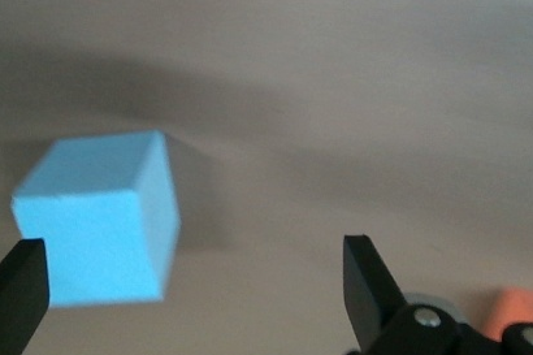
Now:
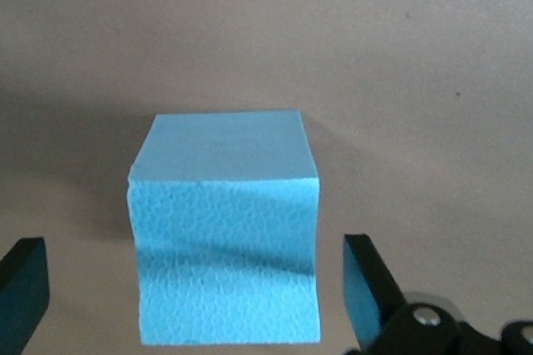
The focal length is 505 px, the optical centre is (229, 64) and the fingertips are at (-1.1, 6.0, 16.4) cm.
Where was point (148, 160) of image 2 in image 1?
[29, 182]
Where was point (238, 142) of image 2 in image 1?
[97, 162]
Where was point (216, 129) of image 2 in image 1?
[91, 151]
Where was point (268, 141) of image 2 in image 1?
[118, 160]
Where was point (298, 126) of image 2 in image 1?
[147, 146]
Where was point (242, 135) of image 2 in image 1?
[104, 156]
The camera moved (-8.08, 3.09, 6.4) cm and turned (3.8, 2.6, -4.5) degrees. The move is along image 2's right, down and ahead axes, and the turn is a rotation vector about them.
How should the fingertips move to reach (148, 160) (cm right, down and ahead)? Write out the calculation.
Same point in image 1: (29, 182)
Lens distortion: small
Corrected for the turn = (29, 182) rotated by (-3.8, -2.6, 4.5) degrees = (-12, 203)
Disparity in x = -12 - 148 = -160 px
Pixels from centre = -12 - 229 = -241 px
Depth = (focal length · move right - pixels from centre · move ahead) / disparity = (505 · (-8.08) - (-241) · 6.4) / (-160) = (-4080.4 - (-1542.4)) / (-160) = -2538 / (-160) = 15.9 cm
Right of the camera = (x - centre x) · depth / focal length = (148 - 229) · 15.9 / 505 = -2.6 cm
Down from the camera = (y - centre y) · depth / focal length = (160 - 64) · 15.9 / 505 = 3.0 cm
From the fingertips = (right, down, depth) - fingertips = (-2.6, 3.0, 15.9) - (-1.1, 6.0, 16.4) = (-1.5, -3.0, -0.5) cm
Between the fingers? no
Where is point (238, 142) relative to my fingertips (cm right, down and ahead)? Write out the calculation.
Same point in image 1: (97, 162)
Lens distortion: small
Corrected for the turn = (97, 162) rotated by (-3.8, -2.6, 4.5) degrees = (61, 187)
Disparity in x = 61 - 238 = -177 px
Pixels from centre = 61 - 229 = -168 px
Depth = (focal length · move right - pixels from centre · move ahead) / disparity = (505 · (-8.08) - (-168) · 6.4) / (-177) = (-4080.4 - (-1075.2)) / (-177) = -3005.2 / (-177) = 17.0 cm
Right of the camera = (x - centre x) · depth / focal length = (238 - 229) · 17.0 / 505 = 0.3 cm
Down from the camera = (y - centre y) · depth / focal length = (142 - 64) · 17.0 / 505 = 2.6 cm
From the fingertips = (right, down, depth) - fingertips = (0.3, 2.6, 17.0) - (-1.1, 6.0, 16.4) = (1.4, -3.4, 0.6) cm
Between the fingers? no
